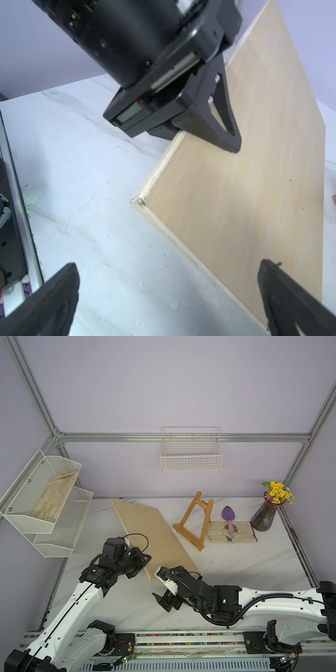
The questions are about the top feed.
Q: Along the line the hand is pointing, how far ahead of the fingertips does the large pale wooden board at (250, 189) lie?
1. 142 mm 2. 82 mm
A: 2
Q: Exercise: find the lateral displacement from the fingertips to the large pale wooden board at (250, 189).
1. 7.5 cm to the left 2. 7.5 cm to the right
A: 2
